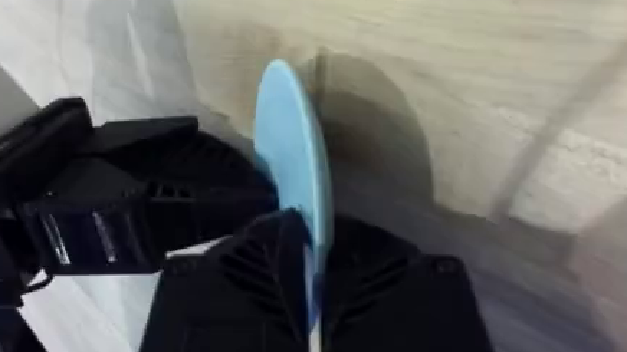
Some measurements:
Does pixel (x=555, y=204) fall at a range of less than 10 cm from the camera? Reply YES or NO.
NO
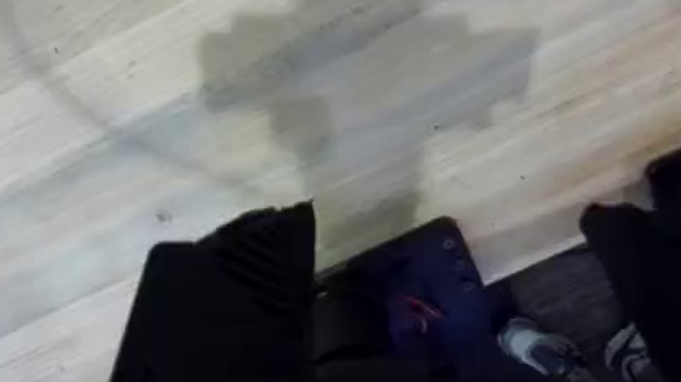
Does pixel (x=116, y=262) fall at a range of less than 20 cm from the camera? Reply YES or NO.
NO
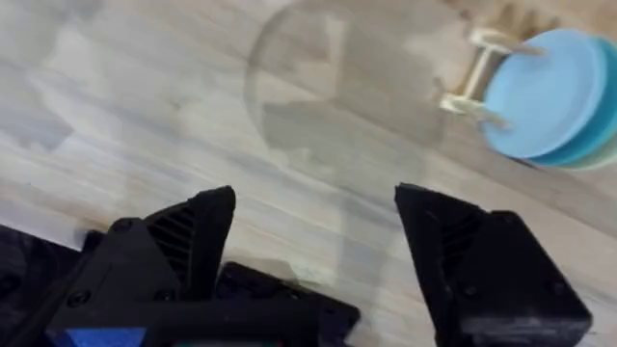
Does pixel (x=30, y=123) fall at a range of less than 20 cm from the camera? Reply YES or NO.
NO
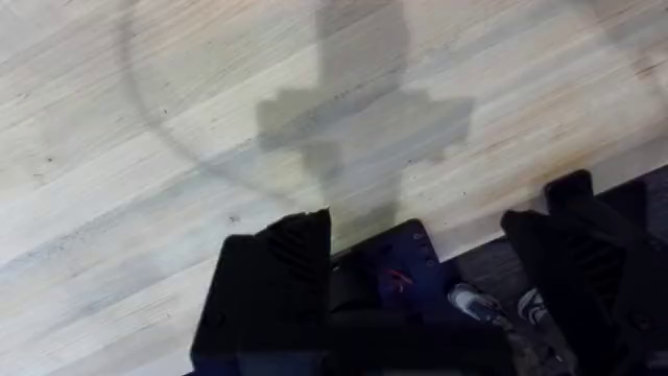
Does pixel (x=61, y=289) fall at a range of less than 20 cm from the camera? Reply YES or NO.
NO
